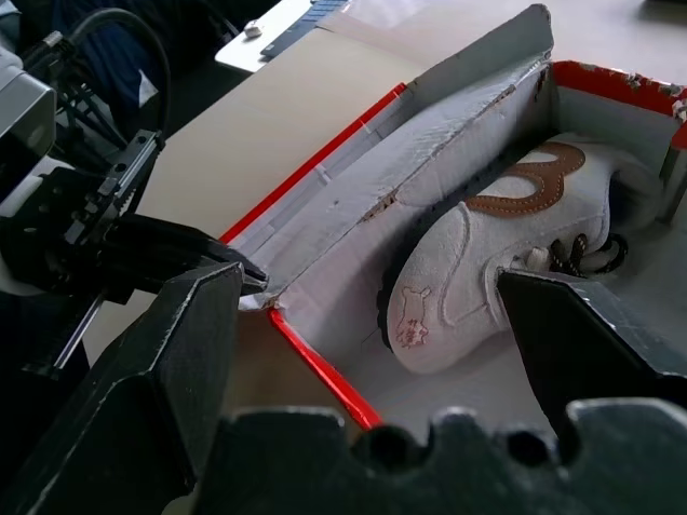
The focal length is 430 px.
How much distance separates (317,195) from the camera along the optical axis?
0.851ft

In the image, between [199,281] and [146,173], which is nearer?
[199,281]

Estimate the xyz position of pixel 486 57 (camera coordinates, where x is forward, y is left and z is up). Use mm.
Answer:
(249, -84, 117)

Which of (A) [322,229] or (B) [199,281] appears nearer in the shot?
(B) [199,281]

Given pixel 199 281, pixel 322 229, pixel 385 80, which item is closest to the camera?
pixel 199 281

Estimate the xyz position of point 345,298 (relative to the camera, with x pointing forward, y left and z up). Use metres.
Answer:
(0.221, -0.001, -0.021)

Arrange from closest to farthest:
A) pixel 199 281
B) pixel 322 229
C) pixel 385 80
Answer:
pixel 199 281, pixel 322 229, pixel 385 80

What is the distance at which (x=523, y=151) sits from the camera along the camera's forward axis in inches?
9.62

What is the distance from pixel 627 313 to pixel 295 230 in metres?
0.190

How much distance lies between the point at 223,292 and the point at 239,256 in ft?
0.406

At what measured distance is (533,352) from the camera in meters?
0.087

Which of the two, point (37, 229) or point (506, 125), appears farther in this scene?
point (506, 125)

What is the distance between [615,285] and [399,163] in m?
0.122

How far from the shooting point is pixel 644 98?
19.3cm

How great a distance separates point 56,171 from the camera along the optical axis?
0.529 feet

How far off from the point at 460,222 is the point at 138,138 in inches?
6.24

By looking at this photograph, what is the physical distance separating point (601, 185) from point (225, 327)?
0.185 metres

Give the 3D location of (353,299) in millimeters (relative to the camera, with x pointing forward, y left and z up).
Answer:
(225, -5, -22)

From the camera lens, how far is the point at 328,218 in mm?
226

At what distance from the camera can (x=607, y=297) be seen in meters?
0.072

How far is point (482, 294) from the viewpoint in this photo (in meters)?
0.201

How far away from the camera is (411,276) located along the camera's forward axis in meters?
0.201

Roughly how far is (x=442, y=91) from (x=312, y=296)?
0.174 metres
